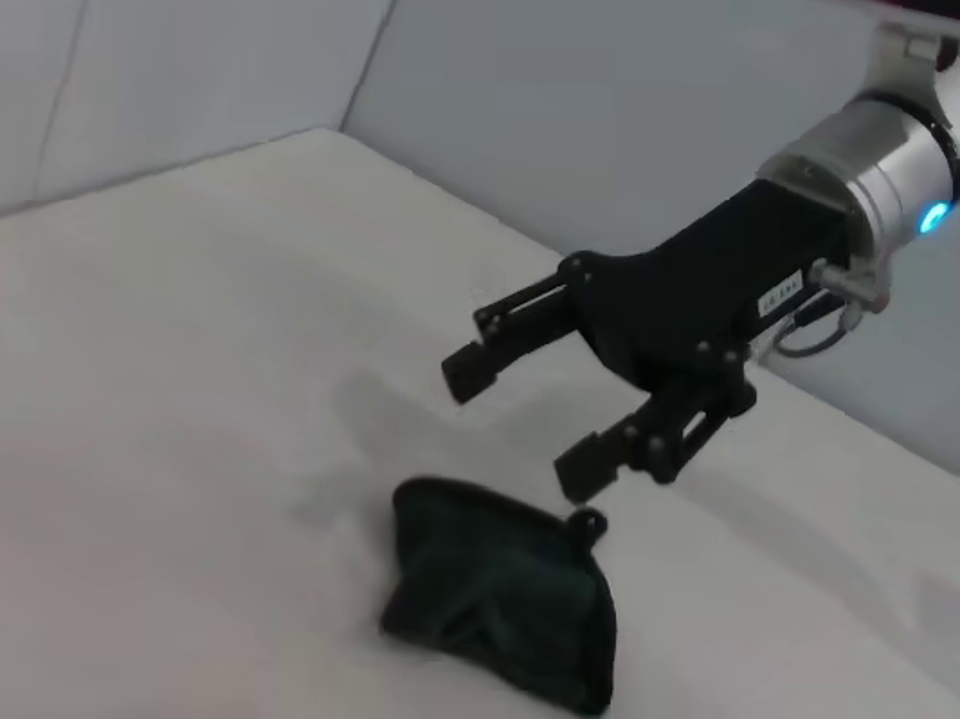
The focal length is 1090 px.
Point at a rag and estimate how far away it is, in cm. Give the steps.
Location: (501, 613)
Endpoints: (398, 571), (615, 618)
Apparent size = sqrt((615 - 398)^2 + (618 - 571)^2) = 222 px
Real size ≈ 9.4 cm
Distance from the camera = focal length * real size / apparent size = 1090 * 9.4 / 222 = 46.2 cm
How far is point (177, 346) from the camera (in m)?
0.544
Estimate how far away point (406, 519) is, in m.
0.477
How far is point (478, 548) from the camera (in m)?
0.456
